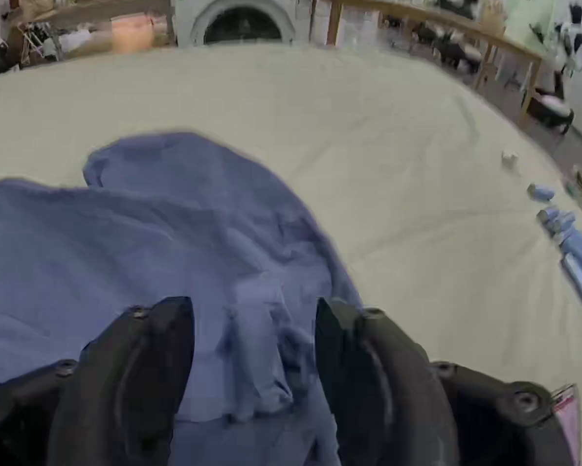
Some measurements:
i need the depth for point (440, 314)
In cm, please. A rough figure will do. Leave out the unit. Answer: 21
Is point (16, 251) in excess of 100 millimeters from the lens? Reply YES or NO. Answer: YES
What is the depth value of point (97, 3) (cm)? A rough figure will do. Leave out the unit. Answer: 74
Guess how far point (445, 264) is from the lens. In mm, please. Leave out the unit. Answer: 241
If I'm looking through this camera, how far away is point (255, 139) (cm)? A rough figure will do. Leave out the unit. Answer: 33
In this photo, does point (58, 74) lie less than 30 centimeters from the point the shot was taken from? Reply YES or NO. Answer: NO
